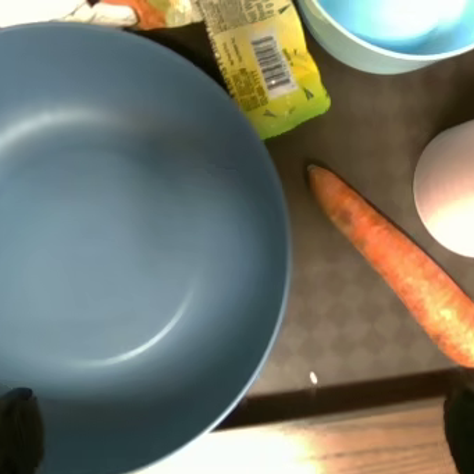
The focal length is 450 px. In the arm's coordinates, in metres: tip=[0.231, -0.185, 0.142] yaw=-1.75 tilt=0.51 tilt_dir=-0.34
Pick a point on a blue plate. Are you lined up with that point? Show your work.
Blue plate: at (50, 249)
Where the gripper would land: (216, 332)
Gap right in the picture ≈ -0.087 m
Gap up in the picture ≈ 0.041 m
Picture right, in the arm's axes = (cos(yaw), sin(yaw)) = (cos(-1.75), sin(-1.75)) = (-0.178, -0.984)
Picture up, in the arm's axes = (-sin(yaw), cos(yaw)) = (0.984, -0.178)
Move = gap right * picture right + gap up * picture up = -0.087 * (-0.178, -0.984) + 0.041 * (0.984, -0.178) = (0.056, 0.078) m
Target = tip + move = (0.231, -0.185) + (0.056, 0.078) = (0.287, -0.107) m
Length of the move = sqrt(0.056^2 + 0.078^2) = 0.096 m
Lined up (within 0.02 m)? 0.096 >= 0.02, so no
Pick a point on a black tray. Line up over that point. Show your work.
Black tray: at (356, 360)
Where the gripper would land: (216, 332)
Gap right in the picture ≈ 0.079 m
Gap up in the picture ≈ -0.018 m
Picture right, in the arm's axes = (cos(yaw), sin(yaw)) = (cos(-1.75), sin(-1.75)) = (-0.178, -0.984)
Picture up, in the arm's axes = (-sin(yaw), cos(yaw)) = (0.984, -0.178)
Move = gap right * picture right + gap up * picture up = 0.079 * (-0.178, -0.984) + (-0.018) * (0.984, -0.178) = (-0.032, -0.075) m
Target = tip + move = (0.231, -0.185) + (-0.032, -0.075) = (0.199, -0.260) m
Length of the move = sqrt((-0.032)^2 + (-0.075)^2) = 0.082 m
Lined up before moving (within 0.02 m)? 0.082 >= 0.02, so no
